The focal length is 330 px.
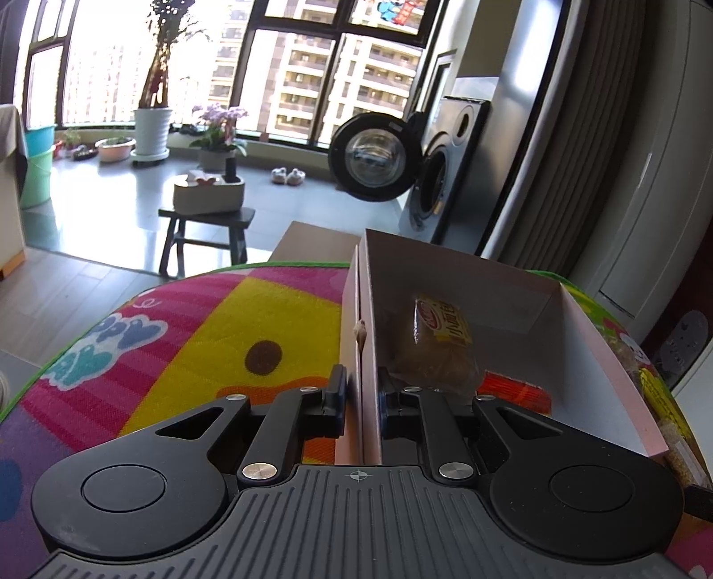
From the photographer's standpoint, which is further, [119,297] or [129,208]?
[129,208]

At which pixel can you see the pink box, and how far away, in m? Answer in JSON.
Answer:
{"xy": [597, 356], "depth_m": 0.200}

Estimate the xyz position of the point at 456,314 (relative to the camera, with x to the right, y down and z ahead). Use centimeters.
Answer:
(7.0, 1.5, 22.8)

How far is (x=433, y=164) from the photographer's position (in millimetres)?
1540

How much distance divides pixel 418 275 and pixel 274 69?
2.60m

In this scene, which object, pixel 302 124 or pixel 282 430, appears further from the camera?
pixel 302 124

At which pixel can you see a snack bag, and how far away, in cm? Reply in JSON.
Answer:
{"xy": [513, 392], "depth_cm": 16.2}

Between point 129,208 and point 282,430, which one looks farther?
point 129,208

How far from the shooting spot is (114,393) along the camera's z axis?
0.15m

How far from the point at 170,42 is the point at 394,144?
1850 mm

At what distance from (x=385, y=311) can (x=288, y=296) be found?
0.08 m

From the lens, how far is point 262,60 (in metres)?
2.04

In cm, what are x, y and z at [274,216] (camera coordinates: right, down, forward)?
(-44.7, -41.6, 173.4)

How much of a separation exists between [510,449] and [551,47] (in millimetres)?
1082

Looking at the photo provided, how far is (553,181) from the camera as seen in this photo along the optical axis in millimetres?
775

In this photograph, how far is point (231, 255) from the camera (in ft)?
3.52

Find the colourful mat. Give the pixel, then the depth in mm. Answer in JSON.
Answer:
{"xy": [214, 339], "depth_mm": 205}

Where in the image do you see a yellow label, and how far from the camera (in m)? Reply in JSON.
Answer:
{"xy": [448, 321], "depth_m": 0.217}

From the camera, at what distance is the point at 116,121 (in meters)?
2.13

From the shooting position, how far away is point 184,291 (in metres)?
0.25

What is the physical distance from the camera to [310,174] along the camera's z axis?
7.981 ft
